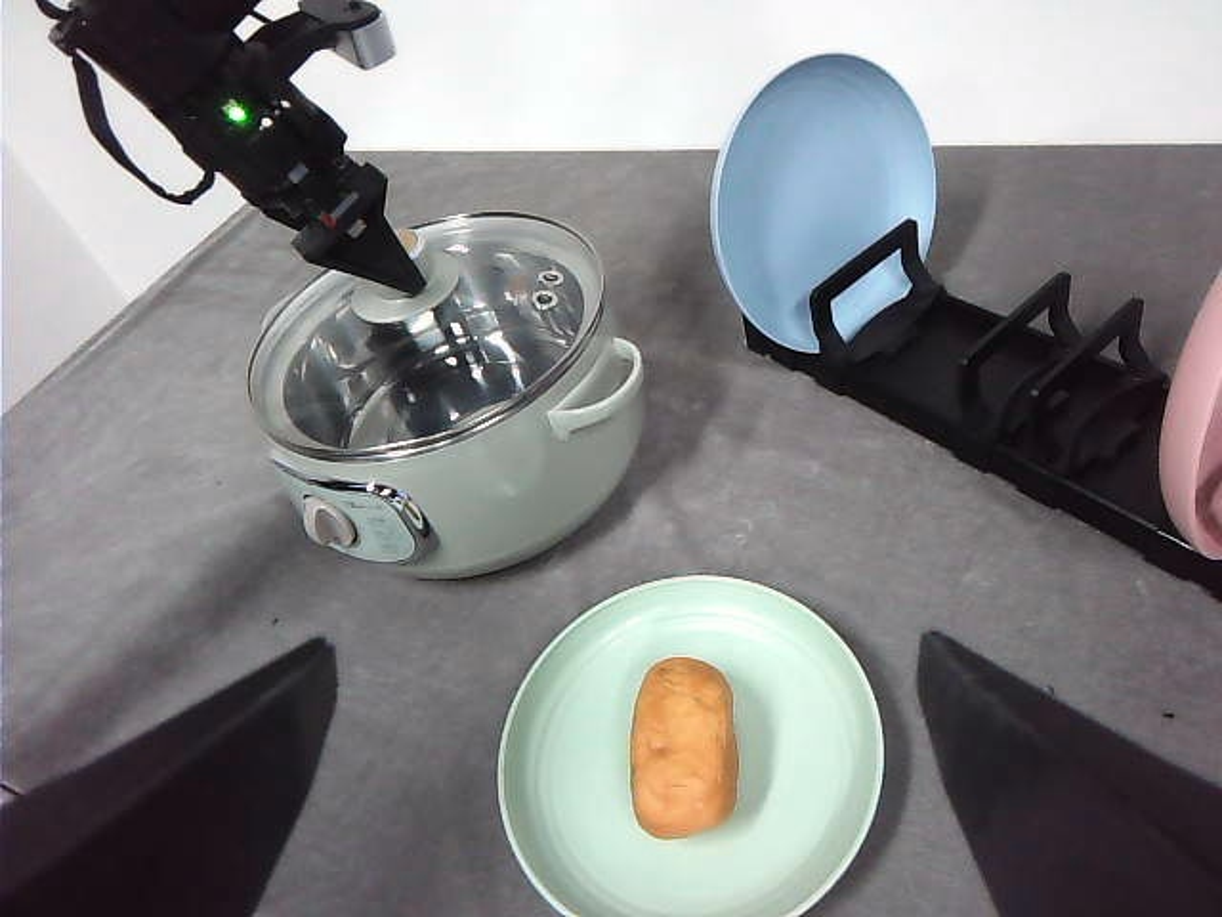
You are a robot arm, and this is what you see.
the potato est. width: 5.1 centimetres
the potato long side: 8.7 centimetres
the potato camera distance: 41.4 centimetres
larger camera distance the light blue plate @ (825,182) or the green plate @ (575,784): The light blue plate
